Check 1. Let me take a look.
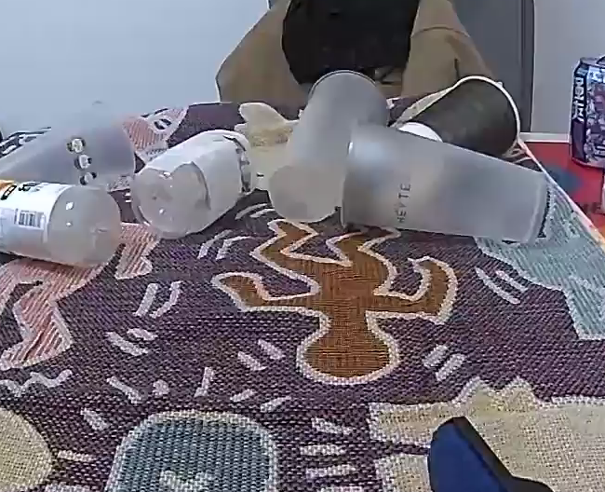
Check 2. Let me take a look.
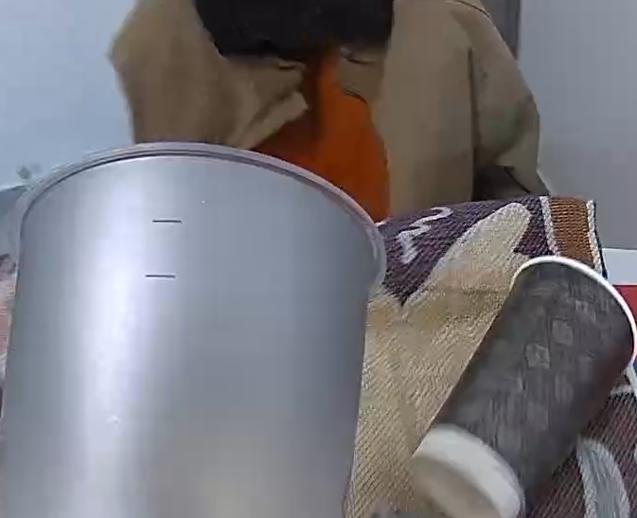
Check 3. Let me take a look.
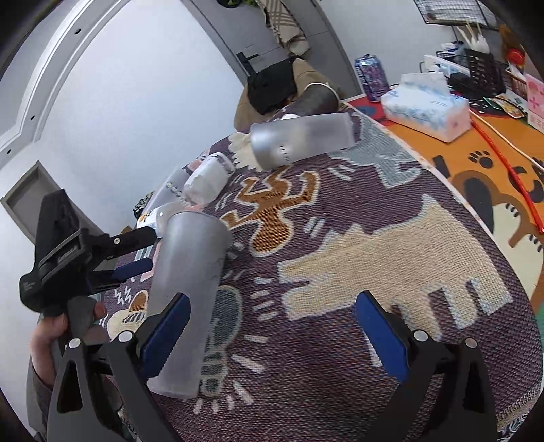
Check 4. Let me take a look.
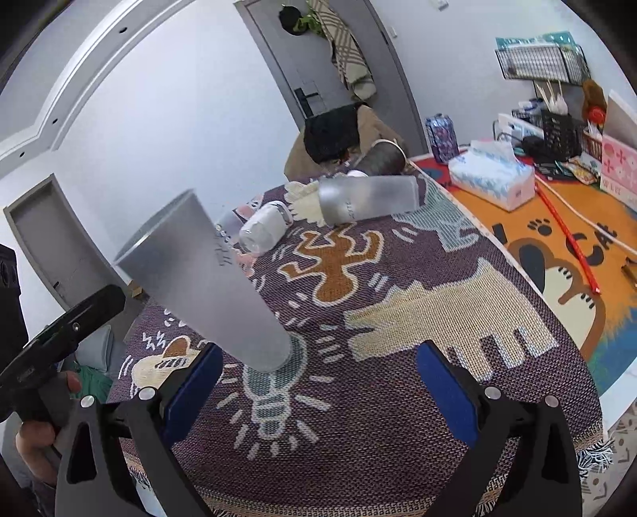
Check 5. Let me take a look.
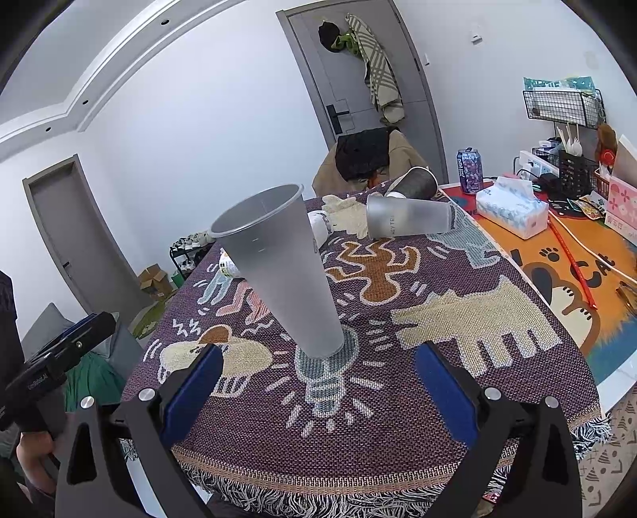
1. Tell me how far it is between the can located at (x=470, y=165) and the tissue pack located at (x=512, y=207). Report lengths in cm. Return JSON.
{"result_cm": 20.3}
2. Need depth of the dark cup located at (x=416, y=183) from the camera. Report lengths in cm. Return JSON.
{"result_cm": 48.7}
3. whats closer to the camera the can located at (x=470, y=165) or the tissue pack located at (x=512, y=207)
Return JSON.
{"result": "tissue pack"}
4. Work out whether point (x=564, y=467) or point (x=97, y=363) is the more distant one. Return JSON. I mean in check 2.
{"result": "point (x=564, y=467)"}
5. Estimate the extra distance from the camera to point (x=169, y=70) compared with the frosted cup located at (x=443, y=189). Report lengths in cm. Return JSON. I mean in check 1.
{"result_cm": 141.8}
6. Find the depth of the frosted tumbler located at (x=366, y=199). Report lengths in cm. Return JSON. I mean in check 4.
{"result_cm": 36.0}
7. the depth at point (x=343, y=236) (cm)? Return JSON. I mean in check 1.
{"result_cm": 44.3}
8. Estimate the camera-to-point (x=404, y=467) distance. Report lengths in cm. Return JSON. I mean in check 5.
{"result_cm": 14.5}
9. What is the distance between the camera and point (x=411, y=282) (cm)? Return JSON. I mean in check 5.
{"result_cm": 33.0}
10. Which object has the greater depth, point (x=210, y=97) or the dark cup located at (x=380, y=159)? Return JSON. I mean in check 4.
{"result": "point (x=210, y=97)"}
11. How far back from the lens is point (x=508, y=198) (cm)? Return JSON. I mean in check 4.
{"result_cm": 26.1}
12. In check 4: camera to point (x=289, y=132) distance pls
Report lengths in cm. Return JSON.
{"result_cm": 157.2}
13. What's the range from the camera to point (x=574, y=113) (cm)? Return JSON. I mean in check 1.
{"result_cm": 56.4}
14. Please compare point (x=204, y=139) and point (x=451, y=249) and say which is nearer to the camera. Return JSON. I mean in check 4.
{"result": "point (x=451, y=249)"}
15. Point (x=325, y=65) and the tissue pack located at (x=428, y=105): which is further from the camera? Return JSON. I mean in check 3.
{"result": "point (x=325, y=65)"}
